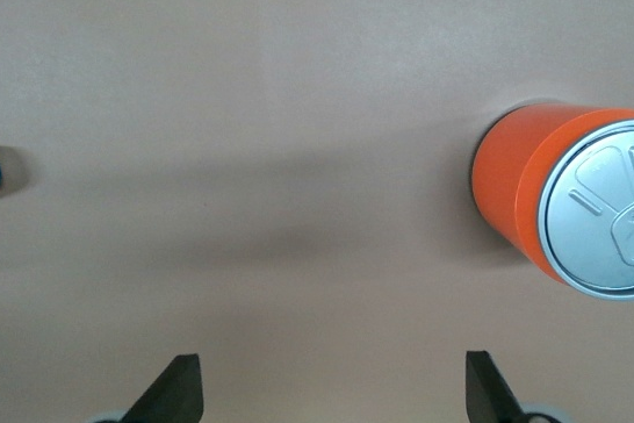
hand lateral shift for the can at pixel x=593, y=205: right 21.3cm
end effector to the can at pixel x=593, y=205 axial: 22.8cm
